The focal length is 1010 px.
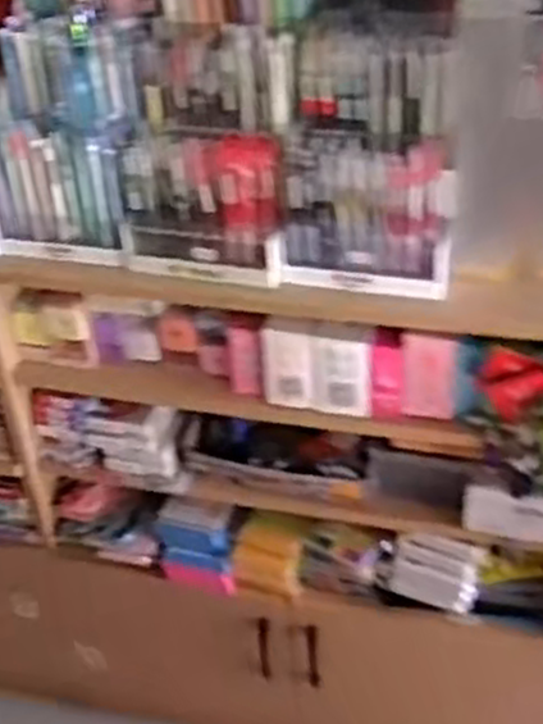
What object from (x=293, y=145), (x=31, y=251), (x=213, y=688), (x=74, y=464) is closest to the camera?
(x=293, y=145)

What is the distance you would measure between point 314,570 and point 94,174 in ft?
1.967

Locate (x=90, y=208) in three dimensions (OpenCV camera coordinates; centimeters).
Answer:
(-21.0, -17.8, 116.3)

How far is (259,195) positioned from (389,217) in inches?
5.56

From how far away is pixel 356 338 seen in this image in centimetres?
115.3

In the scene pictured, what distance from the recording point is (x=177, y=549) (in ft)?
4.655

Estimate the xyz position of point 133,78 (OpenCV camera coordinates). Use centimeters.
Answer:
(-15.6, -32.0, 113.7)

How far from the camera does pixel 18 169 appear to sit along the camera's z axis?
3.814 feet

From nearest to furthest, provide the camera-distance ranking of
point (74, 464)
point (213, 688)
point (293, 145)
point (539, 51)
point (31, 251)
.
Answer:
point (539, 51)
point (293, 145)
point (31, 251)
point (74, 464)
point (213, 688)

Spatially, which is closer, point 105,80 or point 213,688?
point 105,80

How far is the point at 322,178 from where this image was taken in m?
1.078

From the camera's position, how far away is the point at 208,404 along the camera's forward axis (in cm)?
130.8

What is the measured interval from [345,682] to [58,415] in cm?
56.2

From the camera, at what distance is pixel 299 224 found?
1105 millimetres

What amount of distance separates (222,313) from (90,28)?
1.162ft

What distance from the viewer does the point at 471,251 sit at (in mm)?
1105

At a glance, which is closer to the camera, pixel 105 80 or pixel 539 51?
pixel 539 51

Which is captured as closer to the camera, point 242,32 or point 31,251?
point 242,32

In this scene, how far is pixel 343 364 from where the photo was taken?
3.831 ft

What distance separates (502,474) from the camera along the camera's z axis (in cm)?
117.1

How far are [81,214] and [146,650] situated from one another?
0.720 m

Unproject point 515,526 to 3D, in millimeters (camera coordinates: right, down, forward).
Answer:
(293, 197, 1244)
